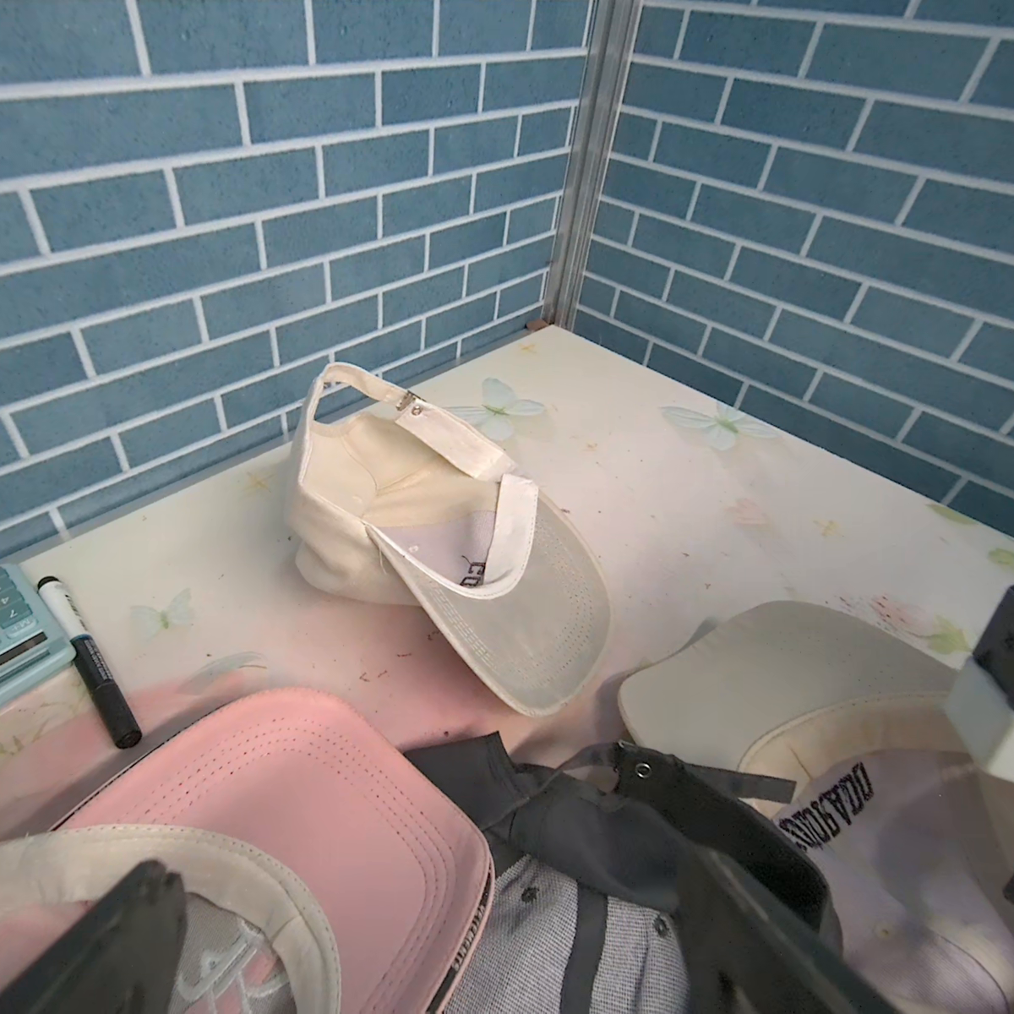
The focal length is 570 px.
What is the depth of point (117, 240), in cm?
38.9
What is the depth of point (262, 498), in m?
0.477
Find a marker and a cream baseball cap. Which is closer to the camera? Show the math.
Marker: at (111, 705), depth ≈ 33.1 cm
Cream baseball cap: at (422, 519), depth ≈ 45.8 cm
Depths: 33.1 < 45.8
Answer: marker
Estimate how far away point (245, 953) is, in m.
0.236
